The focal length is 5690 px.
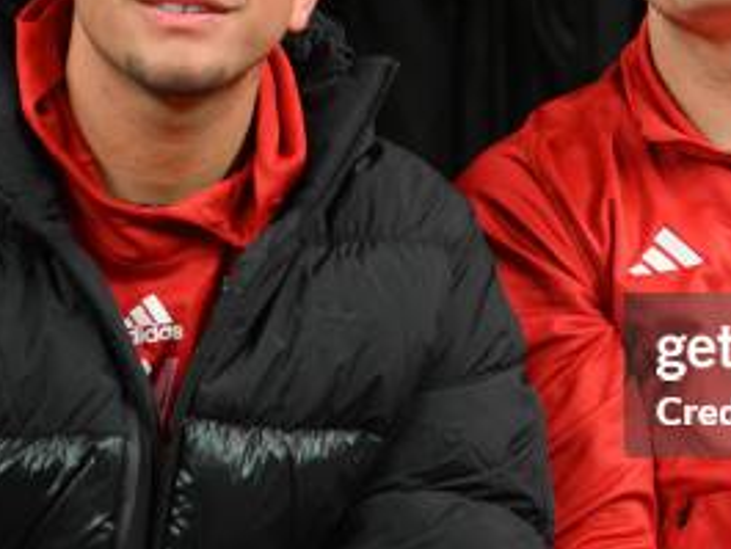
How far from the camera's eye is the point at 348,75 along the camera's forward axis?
603 cm

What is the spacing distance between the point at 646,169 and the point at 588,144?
10 cm

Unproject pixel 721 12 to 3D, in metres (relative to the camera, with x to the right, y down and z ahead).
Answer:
(0.39, -0.29, 6.19)

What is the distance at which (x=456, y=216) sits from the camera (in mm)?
5870

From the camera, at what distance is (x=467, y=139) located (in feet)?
26.1

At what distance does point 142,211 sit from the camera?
563 cm

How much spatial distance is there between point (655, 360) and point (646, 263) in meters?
0.11

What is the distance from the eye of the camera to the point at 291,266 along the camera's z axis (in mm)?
5647

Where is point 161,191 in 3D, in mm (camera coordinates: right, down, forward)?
(-207, -84, 5778)

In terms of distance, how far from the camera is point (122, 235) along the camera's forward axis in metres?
5.68

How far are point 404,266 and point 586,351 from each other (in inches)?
14.7

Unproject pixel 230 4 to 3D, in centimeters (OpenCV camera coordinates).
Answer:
(-13, -27, 566)

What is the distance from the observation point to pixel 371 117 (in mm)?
5890

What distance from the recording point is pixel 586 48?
7777 millimetres

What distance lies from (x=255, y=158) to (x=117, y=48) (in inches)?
8.1

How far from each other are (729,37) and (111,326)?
1.06 metres

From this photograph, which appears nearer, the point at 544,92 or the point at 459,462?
the point at 459,462

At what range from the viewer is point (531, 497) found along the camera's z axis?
5.70m

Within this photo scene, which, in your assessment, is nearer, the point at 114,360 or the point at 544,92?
the point at 114,360

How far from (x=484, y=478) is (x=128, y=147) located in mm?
496
